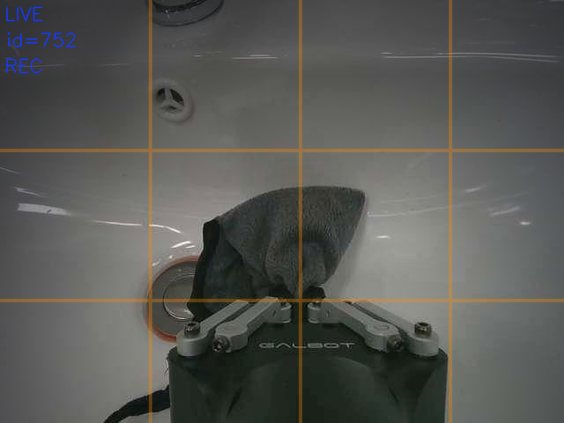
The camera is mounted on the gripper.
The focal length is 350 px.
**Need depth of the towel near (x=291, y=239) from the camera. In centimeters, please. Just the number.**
18

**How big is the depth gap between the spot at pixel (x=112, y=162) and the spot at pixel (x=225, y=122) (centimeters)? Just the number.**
4

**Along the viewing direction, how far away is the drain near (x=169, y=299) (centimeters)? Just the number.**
24

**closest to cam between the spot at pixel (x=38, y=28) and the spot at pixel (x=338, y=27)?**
spot at pixel (x=338, y=27)

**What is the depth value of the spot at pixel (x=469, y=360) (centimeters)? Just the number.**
21

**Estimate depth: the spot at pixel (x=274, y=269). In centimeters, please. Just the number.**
17

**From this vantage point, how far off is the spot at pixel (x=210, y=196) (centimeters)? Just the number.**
25

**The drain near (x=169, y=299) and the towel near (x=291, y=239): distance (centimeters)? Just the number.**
12

